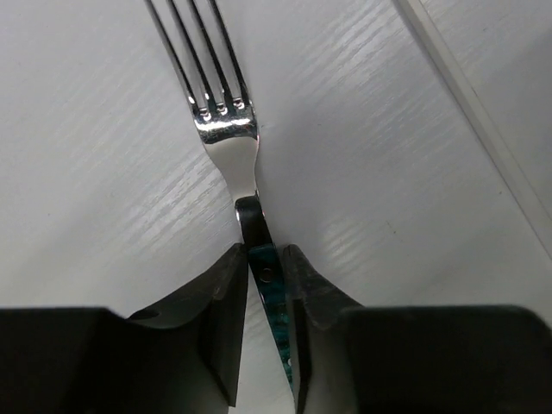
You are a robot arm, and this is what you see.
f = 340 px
**Question:** From this vantage point, how far off is point x=438, y=151? Report lengths in cm. No need to be exact.
**Answer:** 14

**Question:** I'd like the distance from the camera to point x=379, y=233. Report lengths in cm. No need to be exact.
**Answer:** 15

**Question:** How much is the distance from point x=360, y=63 to point x=394, y=259? Report lengths in cm. No need to be exact.
**Answer:** 8

**Question:** Point x=360, y=63 — depth? Report lengths in cm. No need to be exact.
**Answer:** 13

**Question:** Estimate how far from the lens point x=394, y=259 is. Report lengths in cm. No need to be exact.
**Answer:** 15

**Question:** what is distance of point x=69, y=289 to the camera
Report lengths in cm. No need to be exact.
**Answer:** 16

